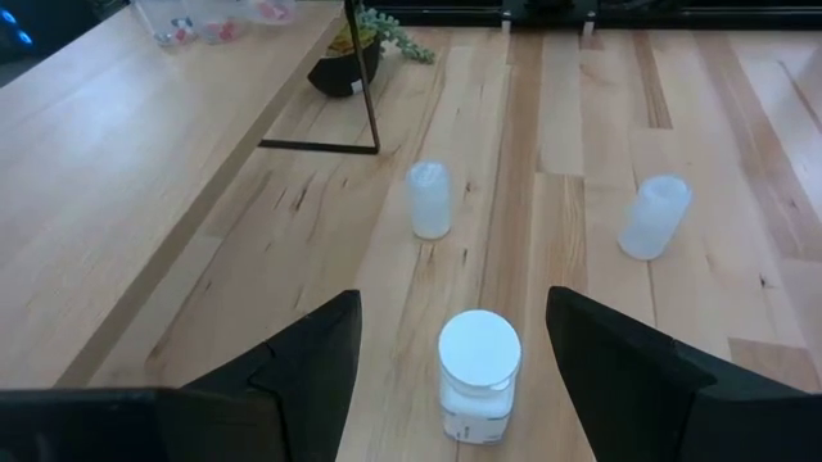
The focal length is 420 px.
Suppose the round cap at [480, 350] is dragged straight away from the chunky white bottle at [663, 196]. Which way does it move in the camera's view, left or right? left
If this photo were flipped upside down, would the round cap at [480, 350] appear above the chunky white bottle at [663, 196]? yes
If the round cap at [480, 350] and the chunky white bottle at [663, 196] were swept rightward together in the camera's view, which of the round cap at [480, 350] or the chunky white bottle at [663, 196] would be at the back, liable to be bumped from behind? the round cap
